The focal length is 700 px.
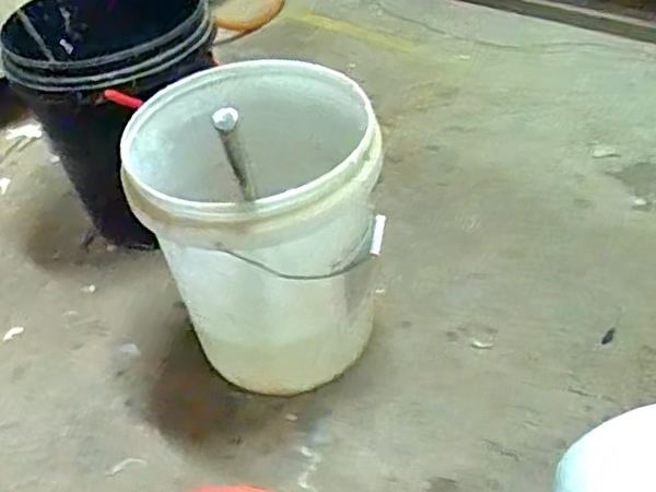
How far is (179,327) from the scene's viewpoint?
3.664 ft

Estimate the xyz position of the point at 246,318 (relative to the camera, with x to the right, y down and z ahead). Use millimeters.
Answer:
(-108, 96, 919)

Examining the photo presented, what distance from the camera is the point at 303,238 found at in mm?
802

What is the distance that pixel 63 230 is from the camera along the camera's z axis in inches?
53.63

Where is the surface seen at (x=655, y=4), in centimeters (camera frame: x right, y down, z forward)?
(96.4, -71.0, 204.8)

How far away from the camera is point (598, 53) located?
5.827 feet

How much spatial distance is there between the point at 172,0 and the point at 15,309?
0.600m

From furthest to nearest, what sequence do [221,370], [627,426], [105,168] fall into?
[105,168] > [221,370] > [627,426]

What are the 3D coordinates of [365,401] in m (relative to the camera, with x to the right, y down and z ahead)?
(0.055, 0.226, 1.009)

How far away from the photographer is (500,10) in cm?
193.9

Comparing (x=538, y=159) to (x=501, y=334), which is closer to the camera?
(x=501, y=334)

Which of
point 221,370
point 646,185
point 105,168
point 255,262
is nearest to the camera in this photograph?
point 255,262

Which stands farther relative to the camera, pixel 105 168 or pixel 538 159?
pixel 538 159

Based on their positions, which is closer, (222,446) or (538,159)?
(222,446)

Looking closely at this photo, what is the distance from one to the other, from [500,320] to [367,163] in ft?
1.354

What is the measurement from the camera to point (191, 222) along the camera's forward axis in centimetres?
76.6

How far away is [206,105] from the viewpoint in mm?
1026

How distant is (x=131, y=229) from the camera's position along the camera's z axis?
1.282 metres

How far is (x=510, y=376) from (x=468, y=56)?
40.02 inches

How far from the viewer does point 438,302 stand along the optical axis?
3.767 feet

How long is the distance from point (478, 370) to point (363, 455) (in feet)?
0.736

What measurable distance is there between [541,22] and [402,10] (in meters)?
0.383

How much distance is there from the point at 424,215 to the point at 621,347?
0.452 m
